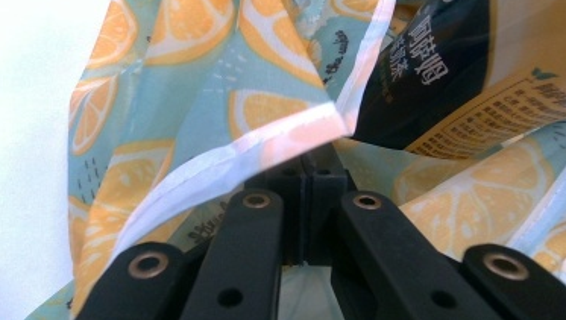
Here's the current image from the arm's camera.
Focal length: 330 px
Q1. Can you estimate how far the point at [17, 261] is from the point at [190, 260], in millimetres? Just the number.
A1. 93

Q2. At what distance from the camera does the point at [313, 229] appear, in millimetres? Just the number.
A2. 88

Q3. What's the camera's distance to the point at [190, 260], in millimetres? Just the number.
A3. 66

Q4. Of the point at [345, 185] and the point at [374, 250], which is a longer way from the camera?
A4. point at [345, 185]

